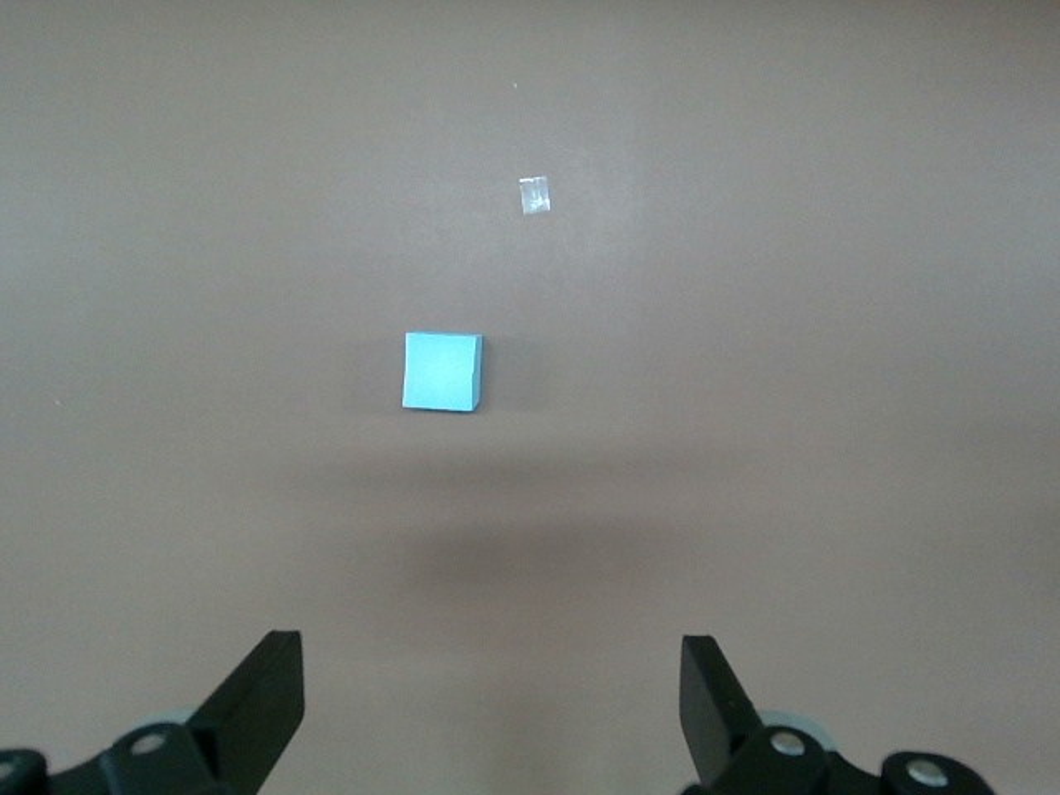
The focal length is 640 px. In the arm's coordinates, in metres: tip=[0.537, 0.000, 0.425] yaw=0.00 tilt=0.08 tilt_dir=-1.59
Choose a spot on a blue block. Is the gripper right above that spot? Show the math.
Blue block: at (443, 363)
Going straight down, the gripper lands at: (524, 394)
Offset right in the picture ≈ -0.066 m
Offset up in the picture ≈ 0.035 m
Picture right, in the arm's axes = (cos(yaw), sin(yaw)) = (cos(0.00), sin(0.00)) = (1.000, 0.000)
Picture up, in the arm's axes = (-sin(yaw), cos(yaw)) = (0.000, 1.000)
Move = offset right · picture right + offset up · picture up = -0.066 · (1.000, 0.000) + 0.035 · (0.000, 1.000) = (-0.066, 0.035) m
Target = tip + move = (0.537, 0.000) + (-0.066, 0.035) = (0.471, 0.035) m
Length of the move = √((-0.066)² + 0.035²) = 0.075 m
Lined up (within 0.02 m)? 0.075 ≥ 0.02, so no
